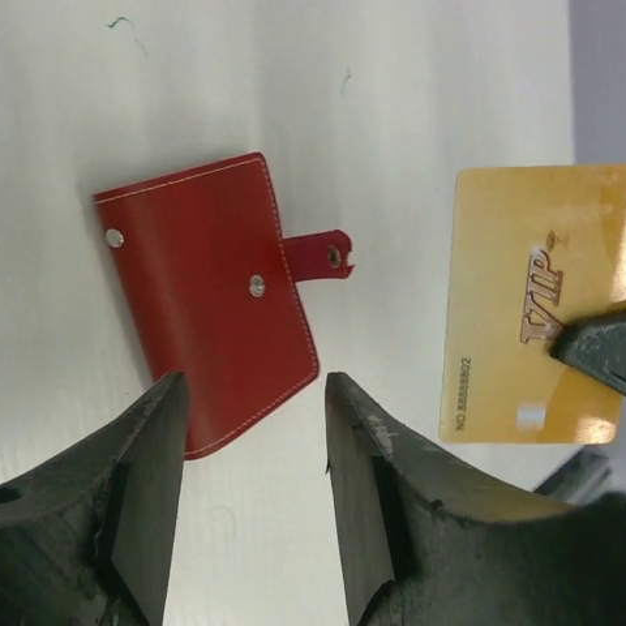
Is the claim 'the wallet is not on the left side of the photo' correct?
No.

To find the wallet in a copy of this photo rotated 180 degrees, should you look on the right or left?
Right.

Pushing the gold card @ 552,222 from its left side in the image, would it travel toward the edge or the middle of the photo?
The edge.

